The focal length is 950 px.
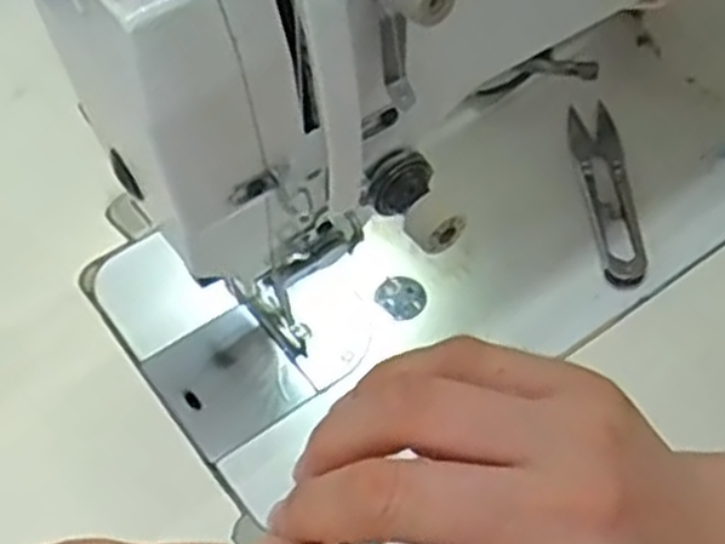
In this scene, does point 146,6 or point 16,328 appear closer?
point 146,6

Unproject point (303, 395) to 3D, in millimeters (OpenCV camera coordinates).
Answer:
(-26, 56, 430)

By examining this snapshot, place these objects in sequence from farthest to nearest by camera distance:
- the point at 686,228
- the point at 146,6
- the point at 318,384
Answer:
the point at 686,228 → the point at 318,384 → the point at 146,6

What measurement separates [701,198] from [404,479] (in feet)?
1.074

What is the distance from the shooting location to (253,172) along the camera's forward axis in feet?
0.992

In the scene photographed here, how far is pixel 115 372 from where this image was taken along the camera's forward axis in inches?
17.54

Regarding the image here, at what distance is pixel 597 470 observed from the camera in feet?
0.717

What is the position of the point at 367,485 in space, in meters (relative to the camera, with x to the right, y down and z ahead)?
(0.001, 0.050, 0.218)

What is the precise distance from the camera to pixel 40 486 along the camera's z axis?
42.1 cm

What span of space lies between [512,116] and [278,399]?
19.8 centimetres

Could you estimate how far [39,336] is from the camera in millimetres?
463

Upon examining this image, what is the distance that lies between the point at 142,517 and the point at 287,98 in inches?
8.25

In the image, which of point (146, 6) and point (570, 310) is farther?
point (570, 310)

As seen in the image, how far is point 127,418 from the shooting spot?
1.420ft

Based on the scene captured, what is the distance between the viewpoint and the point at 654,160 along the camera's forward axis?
1.606ft

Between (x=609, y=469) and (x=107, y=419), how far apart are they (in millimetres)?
276

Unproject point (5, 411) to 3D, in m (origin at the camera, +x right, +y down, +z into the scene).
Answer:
(-0.162, 0.064, 0.444)

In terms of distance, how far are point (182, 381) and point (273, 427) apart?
4.9 centimetres

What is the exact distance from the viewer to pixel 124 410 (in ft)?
1.427

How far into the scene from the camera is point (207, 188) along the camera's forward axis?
0.974ft

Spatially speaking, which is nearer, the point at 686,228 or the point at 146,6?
the point at 146,6

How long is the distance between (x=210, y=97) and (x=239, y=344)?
0.192m

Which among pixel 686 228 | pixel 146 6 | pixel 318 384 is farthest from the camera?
pixel 686 228
